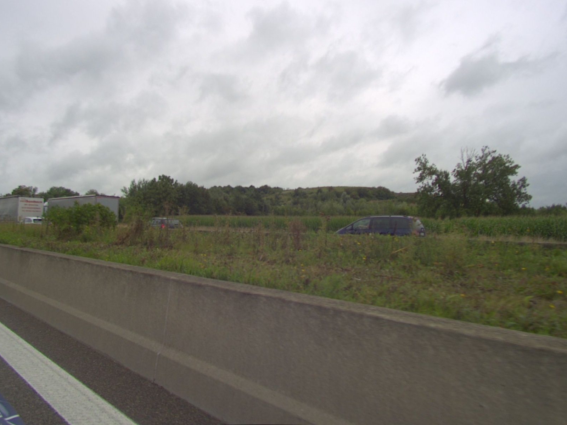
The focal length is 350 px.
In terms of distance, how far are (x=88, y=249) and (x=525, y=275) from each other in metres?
6.53

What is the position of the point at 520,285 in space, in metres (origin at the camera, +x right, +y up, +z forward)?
(1.96, -0.60, 3.06)

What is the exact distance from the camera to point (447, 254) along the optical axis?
4.18m

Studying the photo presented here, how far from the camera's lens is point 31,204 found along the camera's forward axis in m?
37.6

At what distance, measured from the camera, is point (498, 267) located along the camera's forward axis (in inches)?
153

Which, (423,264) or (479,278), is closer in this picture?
(479,278)

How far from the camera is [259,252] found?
5.65m

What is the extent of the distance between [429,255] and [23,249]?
6.62 meters

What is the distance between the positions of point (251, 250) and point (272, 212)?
77 centimetres

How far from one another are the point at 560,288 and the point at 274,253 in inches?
131

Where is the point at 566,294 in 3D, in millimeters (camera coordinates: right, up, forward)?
(2180, -617, 2861)

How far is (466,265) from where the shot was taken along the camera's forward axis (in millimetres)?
3610

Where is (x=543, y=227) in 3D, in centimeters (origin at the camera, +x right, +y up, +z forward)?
(2079, -119, 2968)

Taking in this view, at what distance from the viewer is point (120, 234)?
9006 mm

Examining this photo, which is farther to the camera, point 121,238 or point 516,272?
point 121,238

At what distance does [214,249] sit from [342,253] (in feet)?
6.78

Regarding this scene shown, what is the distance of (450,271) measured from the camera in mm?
3591

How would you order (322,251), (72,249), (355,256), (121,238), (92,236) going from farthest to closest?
1. (92,236)
2. (121,238)
3. (72,249)
4. (322,251)
5. (355,256)

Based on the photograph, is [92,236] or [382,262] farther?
[92,236]

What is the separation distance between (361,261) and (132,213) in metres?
5.28

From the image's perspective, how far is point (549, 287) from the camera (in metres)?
2.93

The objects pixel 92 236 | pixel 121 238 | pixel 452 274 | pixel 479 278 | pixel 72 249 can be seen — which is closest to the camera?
pixel 479 278

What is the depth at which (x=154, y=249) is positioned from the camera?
6310mm
